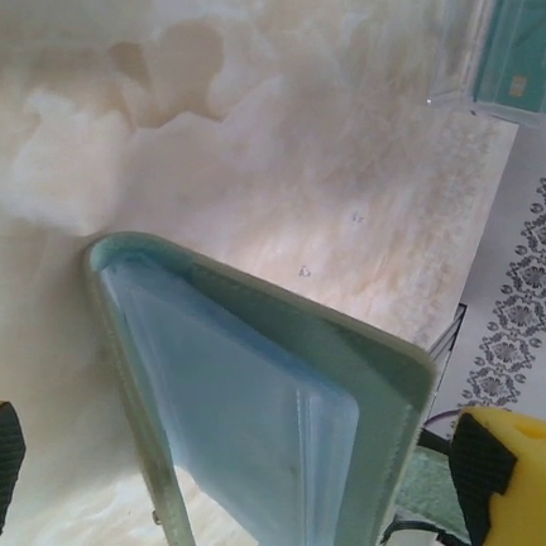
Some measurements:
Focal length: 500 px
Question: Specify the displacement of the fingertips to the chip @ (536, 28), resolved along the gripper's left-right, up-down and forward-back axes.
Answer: Head 15.8 cm right, 6.2 cm up and 21.4 cm forward.

